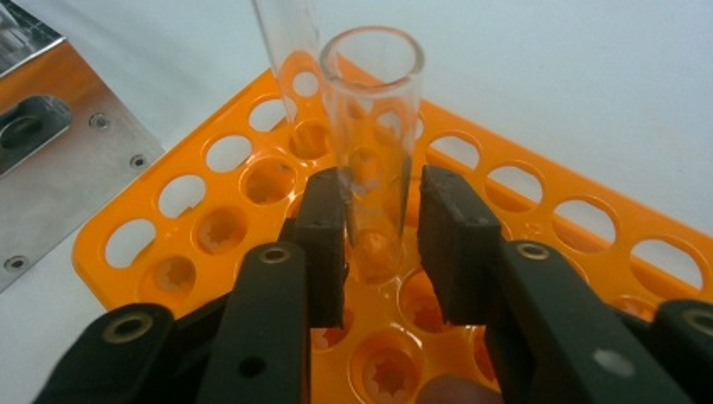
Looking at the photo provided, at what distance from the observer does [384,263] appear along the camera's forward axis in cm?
9.7

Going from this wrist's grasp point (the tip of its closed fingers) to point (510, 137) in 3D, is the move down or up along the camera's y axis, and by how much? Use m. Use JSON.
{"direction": "up", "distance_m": 0.039}

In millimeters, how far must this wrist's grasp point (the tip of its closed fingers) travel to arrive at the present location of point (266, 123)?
66

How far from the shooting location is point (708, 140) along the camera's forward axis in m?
0.17

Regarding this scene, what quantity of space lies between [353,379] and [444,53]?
19.2 centimetres

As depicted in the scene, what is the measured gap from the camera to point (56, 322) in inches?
6.33

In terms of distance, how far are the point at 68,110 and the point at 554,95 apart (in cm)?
23.3

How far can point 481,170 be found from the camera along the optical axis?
0.394ft

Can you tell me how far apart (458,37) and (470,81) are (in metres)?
0.04

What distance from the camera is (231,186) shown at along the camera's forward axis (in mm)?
127

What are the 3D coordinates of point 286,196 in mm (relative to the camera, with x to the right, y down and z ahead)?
(-23, -2, 122)

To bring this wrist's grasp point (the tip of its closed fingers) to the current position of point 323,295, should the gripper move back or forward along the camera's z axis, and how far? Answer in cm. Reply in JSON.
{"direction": "back", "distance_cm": 3.6}

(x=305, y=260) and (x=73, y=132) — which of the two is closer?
(x=305, y=260)

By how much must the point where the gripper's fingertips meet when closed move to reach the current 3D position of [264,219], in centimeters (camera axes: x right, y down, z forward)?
(-3.8, -0.1, 0.7)

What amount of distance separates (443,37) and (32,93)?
20.8cm

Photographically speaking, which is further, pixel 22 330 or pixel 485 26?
pixel 485 26

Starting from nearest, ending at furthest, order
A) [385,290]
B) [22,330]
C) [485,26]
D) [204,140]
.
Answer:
[385,290], [204,140], [22,330], [485,26]

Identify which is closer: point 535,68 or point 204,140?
point 204,140

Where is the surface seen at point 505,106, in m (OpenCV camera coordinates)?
(0.079, -0.050, 0.194)

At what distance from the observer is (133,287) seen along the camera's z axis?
11.2 cm

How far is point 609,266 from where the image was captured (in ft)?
0.33

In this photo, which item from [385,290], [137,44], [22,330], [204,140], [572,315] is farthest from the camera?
[137,44]

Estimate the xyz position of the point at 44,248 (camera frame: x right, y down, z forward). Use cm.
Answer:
(-15.1, 2.3, 17.6)

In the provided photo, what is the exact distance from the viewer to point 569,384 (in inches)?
1.82

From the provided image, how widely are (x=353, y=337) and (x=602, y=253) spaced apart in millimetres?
73

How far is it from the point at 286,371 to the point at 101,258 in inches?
4.05

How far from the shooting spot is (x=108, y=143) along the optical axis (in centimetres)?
17.6
